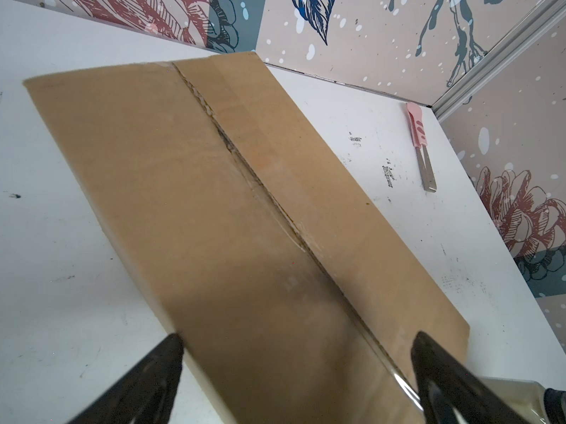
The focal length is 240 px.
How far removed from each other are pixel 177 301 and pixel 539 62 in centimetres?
80.6

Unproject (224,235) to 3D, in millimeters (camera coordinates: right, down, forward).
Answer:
(-27, 10, 114)

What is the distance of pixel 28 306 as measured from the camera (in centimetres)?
20.3

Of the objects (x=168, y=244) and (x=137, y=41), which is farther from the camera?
(x=137, y=41)

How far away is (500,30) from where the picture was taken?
51.3 cm

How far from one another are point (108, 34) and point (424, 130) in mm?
605

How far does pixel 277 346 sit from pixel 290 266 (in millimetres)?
33

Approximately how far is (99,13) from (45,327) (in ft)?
1.35

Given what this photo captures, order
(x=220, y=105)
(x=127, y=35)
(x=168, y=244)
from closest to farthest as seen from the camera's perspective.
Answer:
(x=168, y=244)
(x=220, y=105)
(x=127, y=35)

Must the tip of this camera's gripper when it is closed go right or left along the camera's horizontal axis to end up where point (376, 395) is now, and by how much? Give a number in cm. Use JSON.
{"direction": "right", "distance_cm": 3.9}

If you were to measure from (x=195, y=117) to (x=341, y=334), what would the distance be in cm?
13.1

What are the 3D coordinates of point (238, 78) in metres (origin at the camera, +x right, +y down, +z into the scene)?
(-0.029, -0.083, 0.158)

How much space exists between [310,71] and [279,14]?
0.13 m

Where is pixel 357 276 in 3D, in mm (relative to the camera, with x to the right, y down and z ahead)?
(42, 33, 132)

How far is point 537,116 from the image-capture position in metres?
0.50

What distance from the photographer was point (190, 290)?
0.329ft

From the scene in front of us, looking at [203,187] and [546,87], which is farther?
[546,87]

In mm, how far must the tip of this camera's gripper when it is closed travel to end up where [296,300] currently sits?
21

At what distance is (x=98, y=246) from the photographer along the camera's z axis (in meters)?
0.24

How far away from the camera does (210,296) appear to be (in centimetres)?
10.2

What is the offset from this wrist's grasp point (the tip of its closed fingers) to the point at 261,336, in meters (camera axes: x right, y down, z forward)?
(-0.013, 0.000, 0.008)

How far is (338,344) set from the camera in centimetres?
11.3

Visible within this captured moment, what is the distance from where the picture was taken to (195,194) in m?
0.12

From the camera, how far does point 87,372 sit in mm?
199

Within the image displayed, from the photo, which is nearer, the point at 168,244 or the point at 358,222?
the point at 168,244

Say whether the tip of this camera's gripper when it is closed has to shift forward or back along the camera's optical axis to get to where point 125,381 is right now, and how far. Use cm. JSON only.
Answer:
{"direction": "back", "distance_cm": 2.2}

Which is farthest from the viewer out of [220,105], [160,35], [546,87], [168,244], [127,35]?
[546,87]
